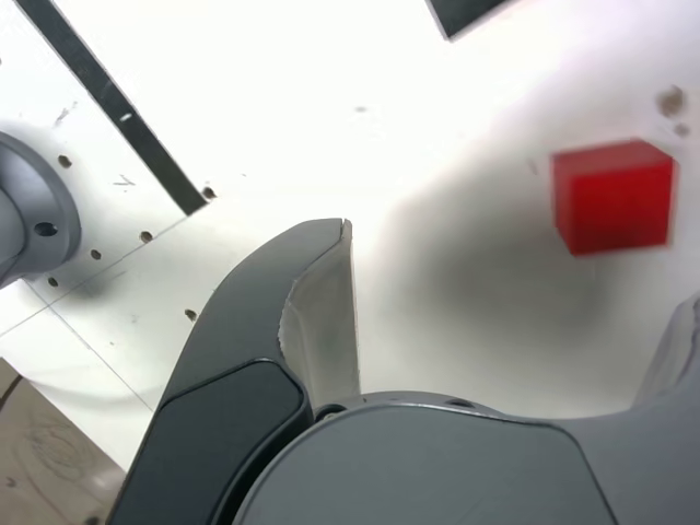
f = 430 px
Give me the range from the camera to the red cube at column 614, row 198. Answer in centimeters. 18.3 cm.
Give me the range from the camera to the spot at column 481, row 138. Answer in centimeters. 22.1 cm.
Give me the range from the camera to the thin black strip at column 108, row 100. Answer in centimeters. 25.4 cm.
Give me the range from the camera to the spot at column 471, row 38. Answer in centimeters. 20.0 cm.
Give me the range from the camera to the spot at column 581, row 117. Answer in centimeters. 20.6 cm.
